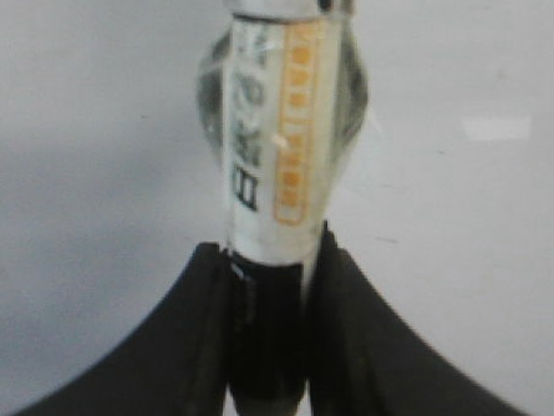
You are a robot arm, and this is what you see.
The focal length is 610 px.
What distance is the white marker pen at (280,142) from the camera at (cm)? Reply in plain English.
The depth of the white marker pen at (280,142) is 9 cm.
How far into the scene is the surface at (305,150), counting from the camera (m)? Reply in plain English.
Seen from the camera, the surface at (305,150) lies at a depth of 0.09 m.
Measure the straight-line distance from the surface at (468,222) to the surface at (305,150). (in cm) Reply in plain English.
The 3D distance between the surface at (468,222) and the surface at (305,150) comes to 14 cm.
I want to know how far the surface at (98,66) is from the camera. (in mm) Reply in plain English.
Relative to the camera, the surface at (98,66) sits at a depth of 169 mm.
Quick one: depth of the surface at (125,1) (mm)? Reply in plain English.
The surface at (125,1) is at a depth of 157 mm.
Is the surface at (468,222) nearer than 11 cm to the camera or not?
no
